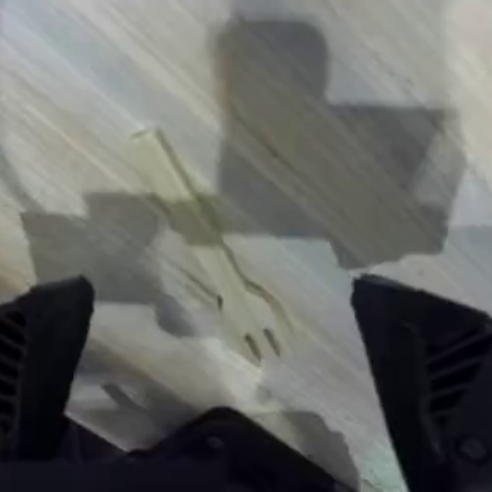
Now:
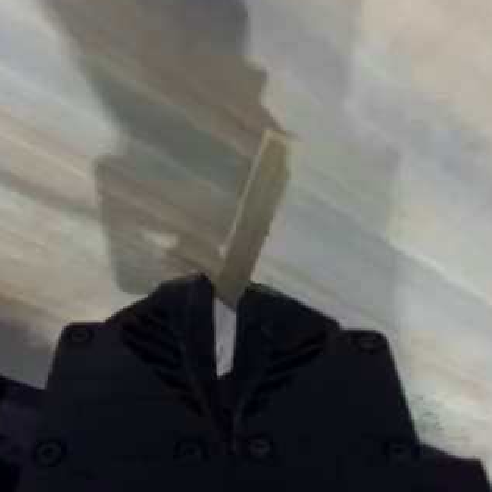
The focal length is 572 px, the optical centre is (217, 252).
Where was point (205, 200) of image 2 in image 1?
[221, 220]
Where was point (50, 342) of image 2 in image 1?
hidden
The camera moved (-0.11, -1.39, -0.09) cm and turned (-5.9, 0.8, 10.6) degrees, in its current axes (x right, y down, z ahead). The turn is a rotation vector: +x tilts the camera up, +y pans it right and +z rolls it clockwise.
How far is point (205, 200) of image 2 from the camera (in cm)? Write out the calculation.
In image 1: (221, 220)
Lens distortion: small
Without the rotation = (221, 220) rotated by (5.9, -0.8, -10.6) degrees = (202, 161)
Parallax in y = 161 - 200 = -39 px
Pixels from centre = 161 - 252 = -91 px
Depth = (focal length * move down - pixels from centre * move ahead) / parallax = (572 * (-1.39) - (-91) * (-0.09)) / (-39) = (-795.08 - 8.19) / (-39) = -803.27 / (-39) = 20.6 cm
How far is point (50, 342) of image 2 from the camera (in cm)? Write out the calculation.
In image 1: hidden, so can't triangulate
Estimated depth: about 26.2 cm
